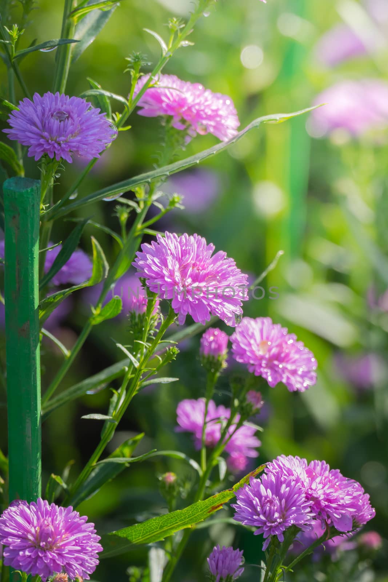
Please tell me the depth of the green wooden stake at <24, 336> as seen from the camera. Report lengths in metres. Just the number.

0.358

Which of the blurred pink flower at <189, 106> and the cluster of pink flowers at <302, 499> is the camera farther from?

blurred pink flower

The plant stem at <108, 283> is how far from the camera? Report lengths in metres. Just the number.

0.421

